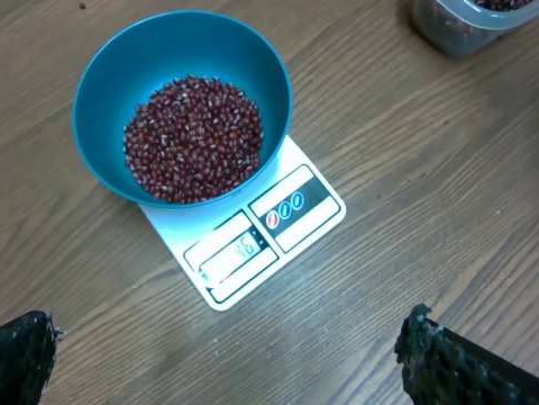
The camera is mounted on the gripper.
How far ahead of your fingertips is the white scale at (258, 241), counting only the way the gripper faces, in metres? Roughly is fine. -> About 0.21 m.
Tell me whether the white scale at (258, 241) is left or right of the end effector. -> Right.
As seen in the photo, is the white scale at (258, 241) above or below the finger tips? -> Above.
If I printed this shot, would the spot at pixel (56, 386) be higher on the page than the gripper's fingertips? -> No.
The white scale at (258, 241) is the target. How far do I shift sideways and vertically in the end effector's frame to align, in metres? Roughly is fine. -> 0.02 m right / 0.10 m down.
